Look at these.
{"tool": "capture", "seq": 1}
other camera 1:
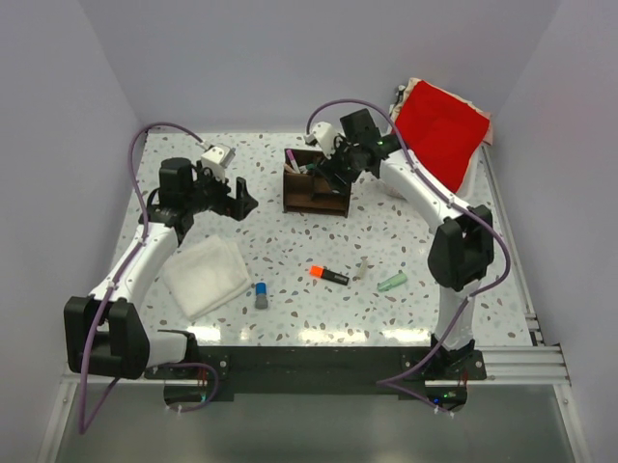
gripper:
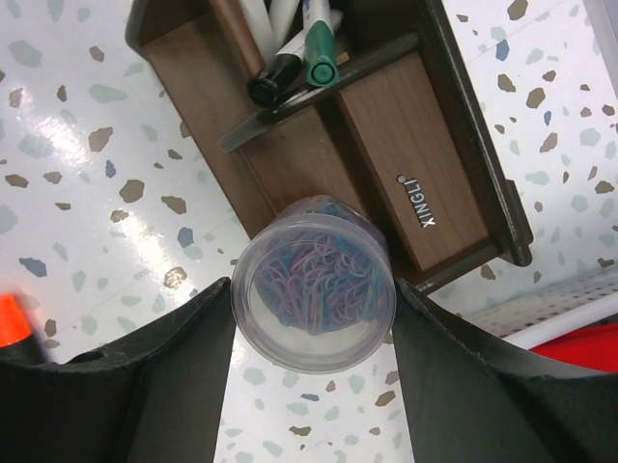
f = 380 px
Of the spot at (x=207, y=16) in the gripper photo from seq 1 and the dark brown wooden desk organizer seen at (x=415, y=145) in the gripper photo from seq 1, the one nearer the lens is the dark brown wooden desk organizer seen at (x=415, y=145) in the gripper photo from seq 1.
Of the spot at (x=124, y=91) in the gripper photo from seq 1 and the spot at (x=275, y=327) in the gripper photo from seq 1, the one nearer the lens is the spot at (x=275, y=327) in the gripper photo from seq 1.
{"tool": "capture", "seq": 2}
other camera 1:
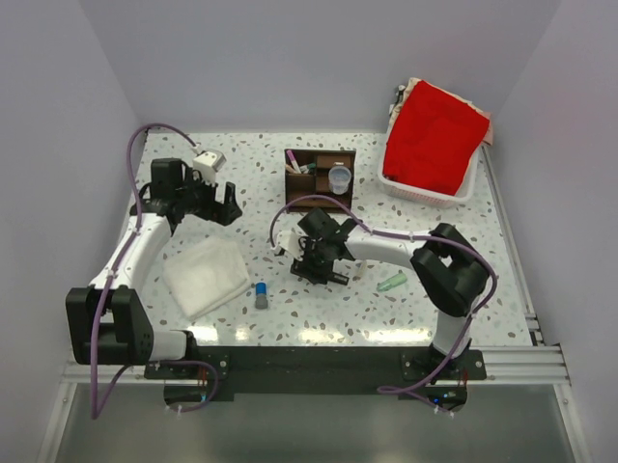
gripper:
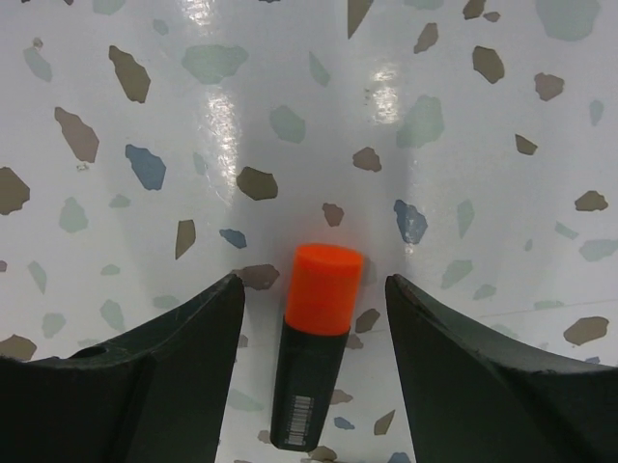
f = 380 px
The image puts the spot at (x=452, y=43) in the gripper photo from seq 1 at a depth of fifteen centimetres.
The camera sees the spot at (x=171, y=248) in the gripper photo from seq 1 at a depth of twenty-nine centimetres.
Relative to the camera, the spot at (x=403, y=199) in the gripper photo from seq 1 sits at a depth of seventeen centimetres.
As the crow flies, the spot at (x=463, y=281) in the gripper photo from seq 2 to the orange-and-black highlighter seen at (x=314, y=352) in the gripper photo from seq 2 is seven centimetres.
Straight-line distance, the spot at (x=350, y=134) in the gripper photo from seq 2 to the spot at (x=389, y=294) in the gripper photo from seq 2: six centimetres.
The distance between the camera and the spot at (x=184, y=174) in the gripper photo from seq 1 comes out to twenty-eight centimetres.
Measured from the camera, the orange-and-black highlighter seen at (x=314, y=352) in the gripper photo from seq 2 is fifteen centimetres away.
